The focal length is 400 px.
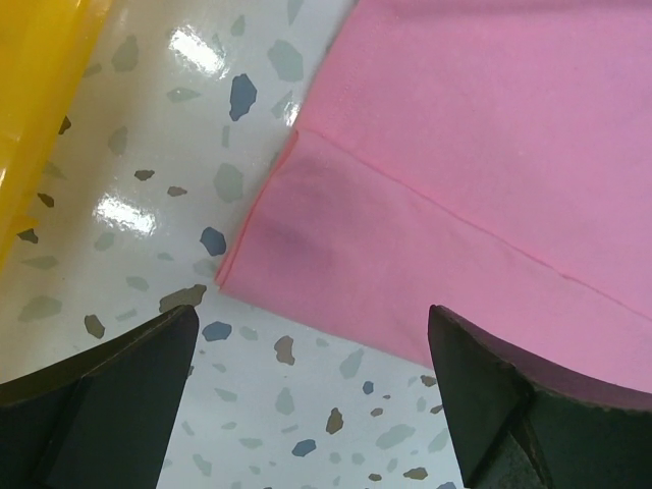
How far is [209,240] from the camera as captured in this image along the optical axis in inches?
8.11

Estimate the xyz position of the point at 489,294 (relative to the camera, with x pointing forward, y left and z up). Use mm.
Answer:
(255, -101, -30)

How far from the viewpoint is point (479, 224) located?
0.786 feet

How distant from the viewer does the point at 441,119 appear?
8.55 inches

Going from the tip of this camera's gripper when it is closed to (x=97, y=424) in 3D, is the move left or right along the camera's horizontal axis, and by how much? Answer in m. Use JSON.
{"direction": "left", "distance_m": 0.042}

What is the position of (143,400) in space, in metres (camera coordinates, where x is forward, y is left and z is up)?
(0.104, 0.050, -0.040)

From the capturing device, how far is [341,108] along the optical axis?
20.3 centimetres

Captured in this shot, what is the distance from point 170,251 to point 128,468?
0.403ft

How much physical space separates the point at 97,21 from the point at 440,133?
17.0 centimetres

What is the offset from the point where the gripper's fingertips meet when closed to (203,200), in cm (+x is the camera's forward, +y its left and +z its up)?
(5.2, 5.7, 4.8)

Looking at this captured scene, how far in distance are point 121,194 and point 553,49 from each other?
9.61 inches

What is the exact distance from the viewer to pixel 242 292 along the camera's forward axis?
0.22 m

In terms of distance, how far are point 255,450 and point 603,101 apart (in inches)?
11.90

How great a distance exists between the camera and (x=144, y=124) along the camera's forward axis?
185 millimetres

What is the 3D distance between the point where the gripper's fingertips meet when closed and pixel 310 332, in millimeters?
89

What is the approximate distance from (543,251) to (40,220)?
28.4 centimetres

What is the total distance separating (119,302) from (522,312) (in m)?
0.24

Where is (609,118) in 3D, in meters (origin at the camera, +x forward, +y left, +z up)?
(0.241, -0.170, 0.079)

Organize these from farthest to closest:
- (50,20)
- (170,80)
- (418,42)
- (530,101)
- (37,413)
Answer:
(530,101)
(418,42)
(170,80)
(50,20)
(37,413)

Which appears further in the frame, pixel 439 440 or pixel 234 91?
pixel 439 440

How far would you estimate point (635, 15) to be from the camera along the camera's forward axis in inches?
8.94

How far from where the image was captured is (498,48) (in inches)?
8.42

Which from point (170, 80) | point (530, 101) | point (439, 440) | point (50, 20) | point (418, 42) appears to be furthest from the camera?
point (439, 440)

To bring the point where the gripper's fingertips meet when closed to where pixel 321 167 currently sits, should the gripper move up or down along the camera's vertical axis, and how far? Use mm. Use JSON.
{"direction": "up", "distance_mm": 67}

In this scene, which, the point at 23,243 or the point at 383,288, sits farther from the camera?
the point at 383,288

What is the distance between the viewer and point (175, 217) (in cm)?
19.9
